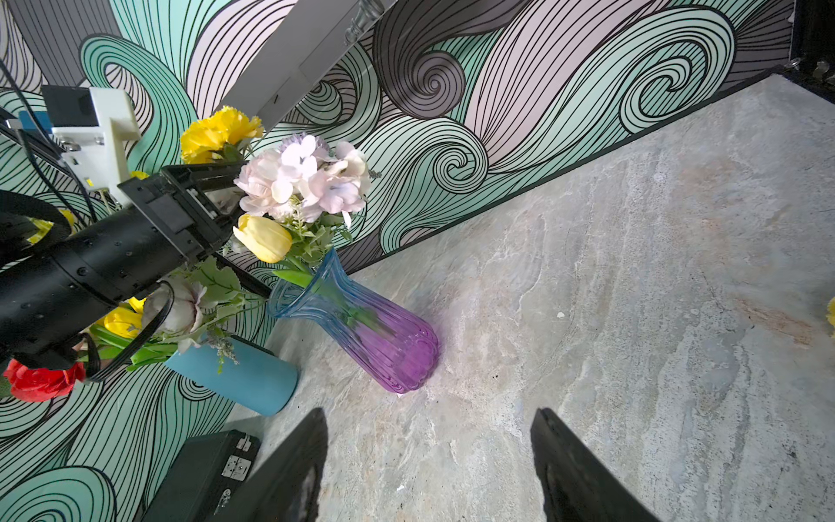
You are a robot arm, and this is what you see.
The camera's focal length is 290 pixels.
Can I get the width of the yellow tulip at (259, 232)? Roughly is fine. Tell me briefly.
Probably around 3 centimetres.
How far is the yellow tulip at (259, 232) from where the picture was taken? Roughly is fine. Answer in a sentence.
The camera is 24 centimetres from the yellow tulip at (259, 232).
